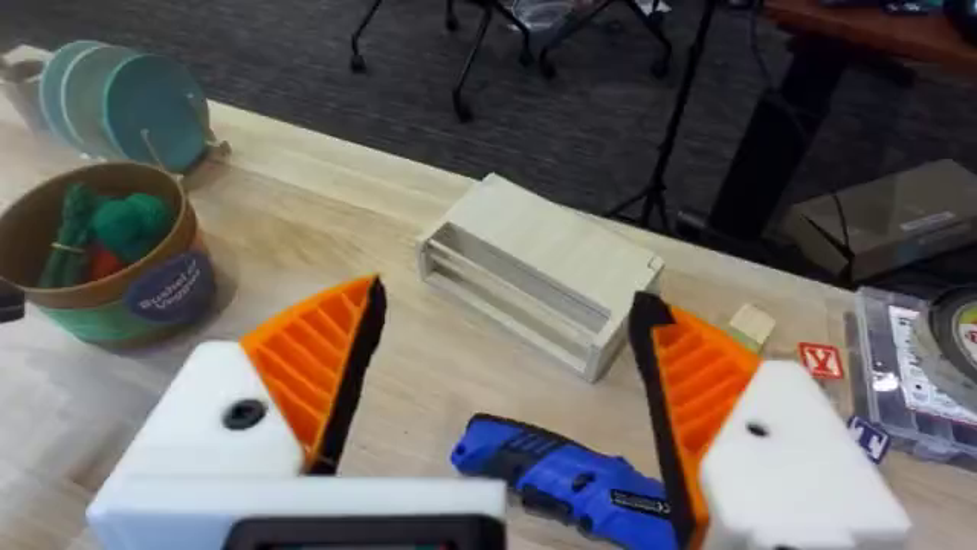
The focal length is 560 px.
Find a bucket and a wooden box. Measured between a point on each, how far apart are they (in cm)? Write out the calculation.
Bucket: pixel (106, 262), depth ≈ 45.5 cm
Wooden box: pixel (533, 283), depth ≈ 46.8 cm
Gap in the image plane ≈ 34.9 cm
Depth gap = 46.8 − 45.5 = 1.3 cm
Straight-line distance = √(gap in the image plane² + depth gap²) = √(34.9² + 1.3²) = 34.9 cm
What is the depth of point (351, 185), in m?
0.599
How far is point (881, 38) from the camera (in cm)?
103.8
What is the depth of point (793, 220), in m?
1.680
